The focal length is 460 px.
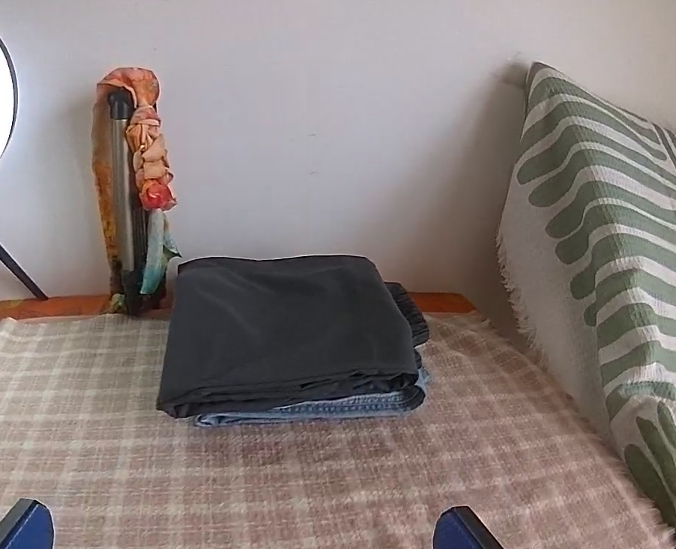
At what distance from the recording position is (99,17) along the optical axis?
0.481m

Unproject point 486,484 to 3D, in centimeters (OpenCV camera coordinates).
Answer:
(14.2, 17.9, 37.0)

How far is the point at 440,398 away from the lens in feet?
1.586

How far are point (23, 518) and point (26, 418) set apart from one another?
0.370 meters

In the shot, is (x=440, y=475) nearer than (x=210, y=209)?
Yes

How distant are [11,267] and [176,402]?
395 mm

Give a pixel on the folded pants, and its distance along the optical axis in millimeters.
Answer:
(283, 329), 446 millimeters

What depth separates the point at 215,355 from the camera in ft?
1.288

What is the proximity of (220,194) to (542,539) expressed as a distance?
1.860ft

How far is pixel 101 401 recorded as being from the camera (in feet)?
1.300

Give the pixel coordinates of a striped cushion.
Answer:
(632,268)

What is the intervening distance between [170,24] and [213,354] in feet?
1.446

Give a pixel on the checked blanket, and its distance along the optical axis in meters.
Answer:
(236, 524), 0.294 meters

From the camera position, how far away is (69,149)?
0.536 metres

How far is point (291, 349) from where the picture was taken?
16.41 inches

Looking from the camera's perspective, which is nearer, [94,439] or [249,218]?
[94,439]

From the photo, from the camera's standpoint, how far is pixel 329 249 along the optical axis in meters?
0.705

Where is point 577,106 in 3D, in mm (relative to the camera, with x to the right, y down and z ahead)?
(367, -264, 592)

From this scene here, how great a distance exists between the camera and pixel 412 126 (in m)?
0.664
